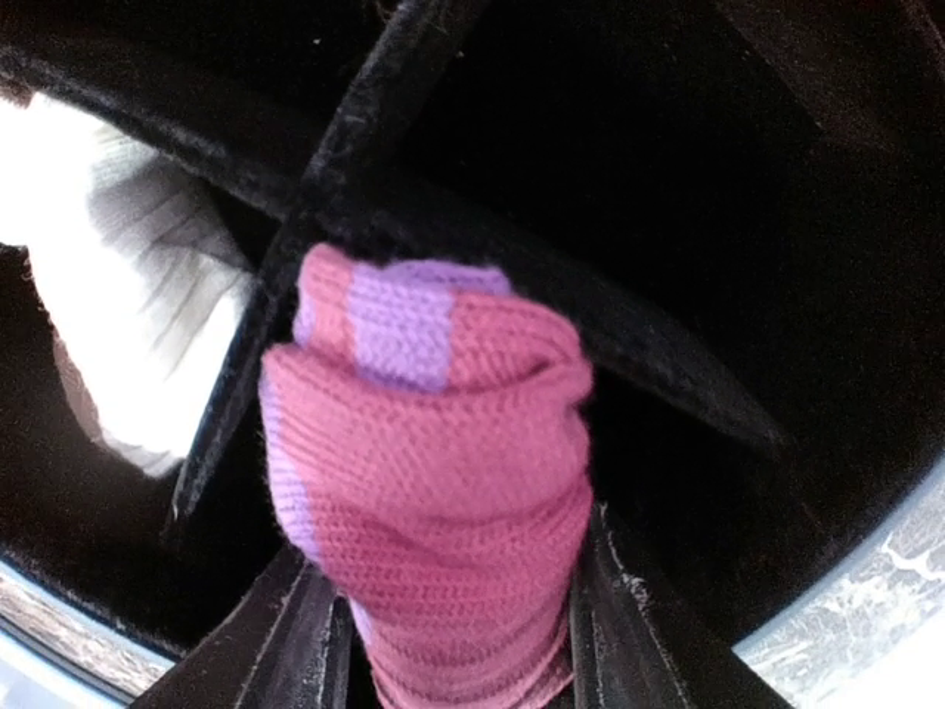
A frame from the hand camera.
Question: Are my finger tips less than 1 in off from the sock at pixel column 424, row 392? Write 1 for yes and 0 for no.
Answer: 0

